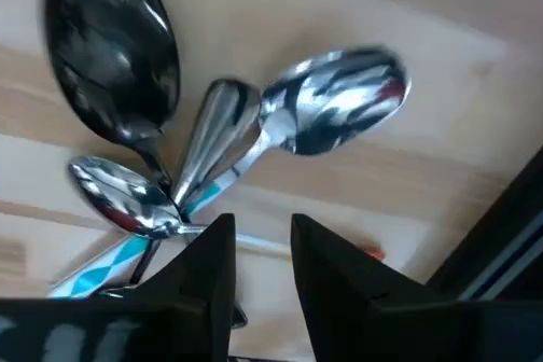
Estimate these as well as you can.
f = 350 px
Input: State the gripper-frame displacement from the fingertips to the silver spoon at (339, 92). No need to be exact. Write numbers in words.
Output: three centimetres right, four centimetres up, three centimetres forward
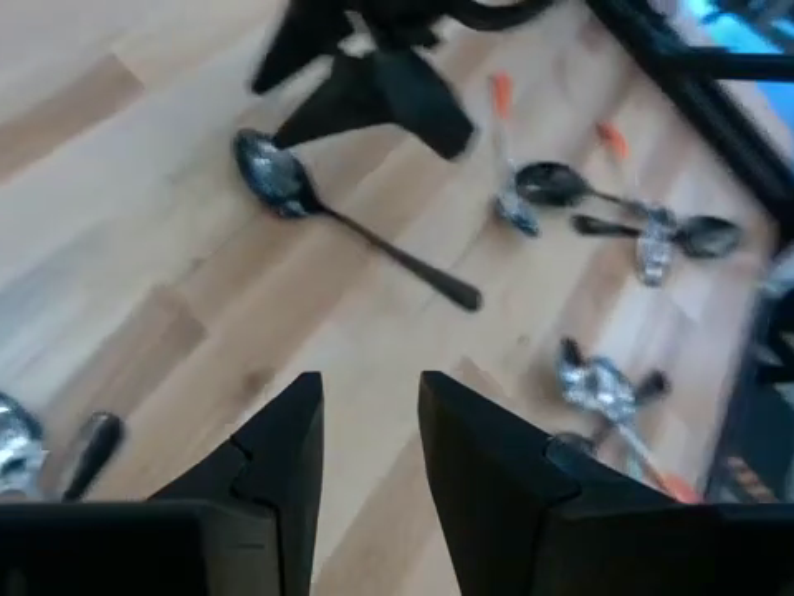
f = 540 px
Input: State the gripper-frame displacement from the fingertips to the black spoon at (272, 168). No need to be exact. Write numbers in words.
Output: four centimetres left, two centimetres up, twenty-six centimetres forward
